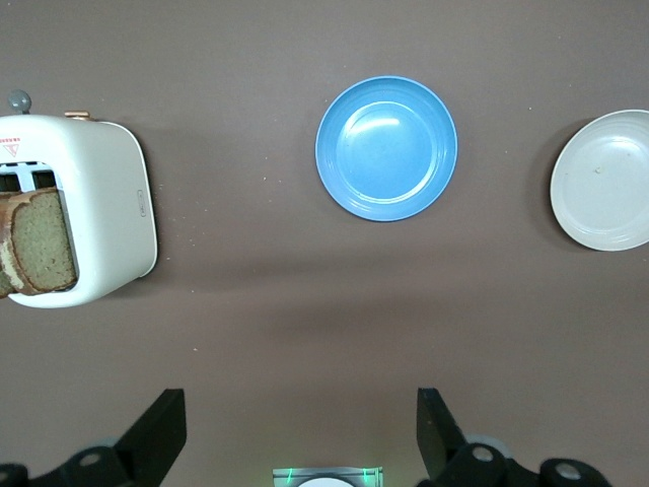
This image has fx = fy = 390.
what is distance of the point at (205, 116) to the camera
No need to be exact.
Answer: About 57 centimetres
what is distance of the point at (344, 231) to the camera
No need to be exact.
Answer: About 60 centimetres
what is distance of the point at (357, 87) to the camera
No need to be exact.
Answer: About 53 centimetres
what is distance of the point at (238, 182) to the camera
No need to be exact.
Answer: About 59 centimetres
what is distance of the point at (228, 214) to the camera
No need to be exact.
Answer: About 60 centimetres
